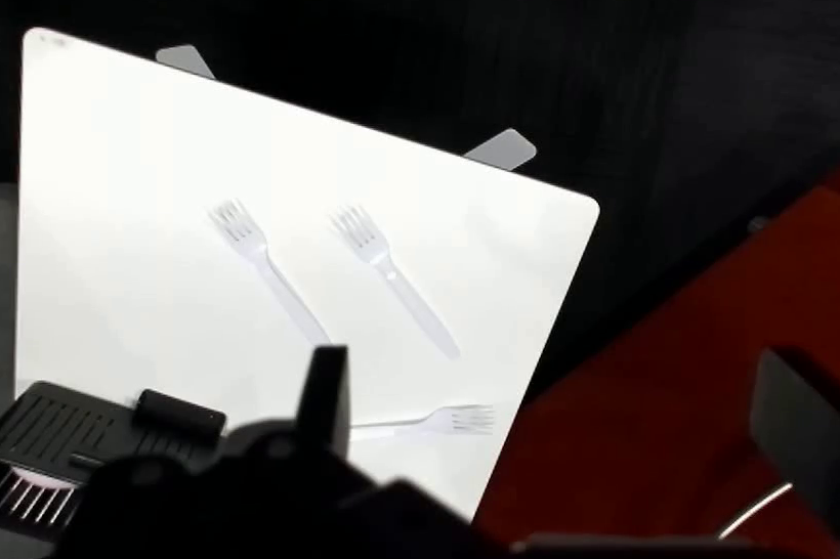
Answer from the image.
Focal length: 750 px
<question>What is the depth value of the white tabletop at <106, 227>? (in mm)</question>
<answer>589</answer>
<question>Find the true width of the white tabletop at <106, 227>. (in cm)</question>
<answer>26.8</answer>
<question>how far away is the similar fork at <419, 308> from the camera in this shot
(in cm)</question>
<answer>62.7</answer>
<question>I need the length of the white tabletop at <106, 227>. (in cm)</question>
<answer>43.3</answer>
